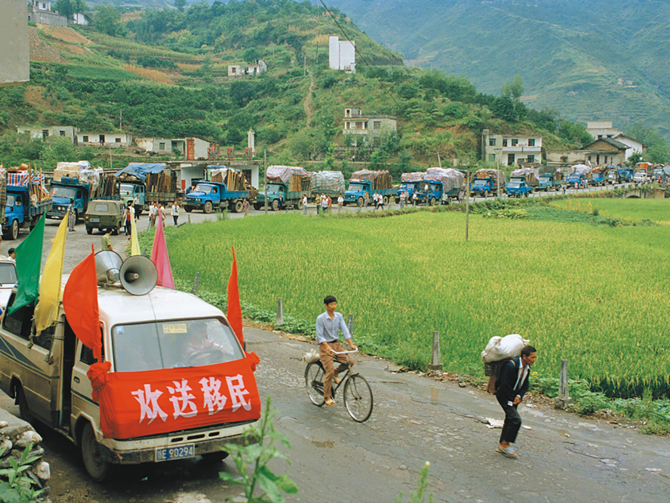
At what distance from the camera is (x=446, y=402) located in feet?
32.7

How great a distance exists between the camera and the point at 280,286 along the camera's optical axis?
1818 centimetres

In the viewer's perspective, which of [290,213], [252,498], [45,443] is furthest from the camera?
[290,213]

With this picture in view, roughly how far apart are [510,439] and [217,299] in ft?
32.2

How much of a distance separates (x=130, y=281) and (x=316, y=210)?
4110 cm

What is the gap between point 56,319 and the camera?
23.9 feet

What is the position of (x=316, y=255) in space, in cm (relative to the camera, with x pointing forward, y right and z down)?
(2348, -66, 15)

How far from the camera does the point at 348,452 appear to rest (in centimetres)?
758

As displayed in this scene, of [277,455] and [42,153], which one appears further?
[42,153]

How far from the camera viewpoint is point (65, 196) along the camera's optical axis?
35172 millimetres

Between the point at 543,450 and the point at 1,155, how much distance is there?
69.3 meters

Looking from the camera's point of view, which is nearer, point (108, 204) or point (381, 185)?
point (108, 204)

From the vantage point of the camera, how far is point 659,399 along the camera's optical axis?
10.4m

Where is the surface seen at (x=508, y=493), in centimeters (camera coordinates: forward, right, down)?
(674, 175, 244)

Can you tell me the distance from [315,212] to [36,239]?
40.7m

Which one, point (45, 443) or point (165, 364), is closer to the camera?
point (165, 364)

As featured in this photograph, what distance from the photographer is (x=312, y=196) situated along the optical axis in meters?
56.2

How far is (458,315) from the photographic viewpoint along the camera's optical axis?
14.8 metres

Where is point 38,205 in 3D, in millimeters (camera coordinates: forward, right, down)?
(29969, -13528, -2082)

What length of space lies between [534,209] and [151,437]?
4982 centimetres

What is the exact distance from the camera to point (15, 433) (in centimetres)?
572

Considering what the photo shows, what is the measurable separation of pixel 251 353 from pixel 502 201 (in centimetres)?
4923

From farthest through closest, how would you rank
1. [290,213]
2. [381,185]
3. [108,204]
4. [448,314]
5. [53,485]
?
[381,185] → [290,213] → [108,204] → [448,314] → [53,485]
